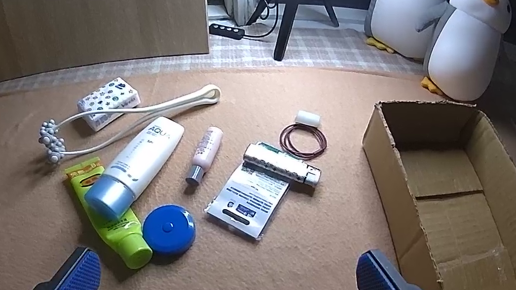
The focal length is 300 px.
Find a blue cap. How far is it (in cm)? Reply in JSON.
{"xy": [169, 226], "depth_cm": 27.5}
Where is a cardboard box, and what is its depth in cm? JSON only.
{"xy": [468, 235], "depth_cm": 24.9}
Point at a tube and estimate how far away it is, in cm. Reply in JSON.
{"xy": [128, 175], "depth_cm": 29.0}
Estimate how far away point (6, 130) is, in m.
0.40
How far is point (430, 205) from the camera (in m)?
0.28
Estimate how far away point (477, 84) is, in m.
0.34
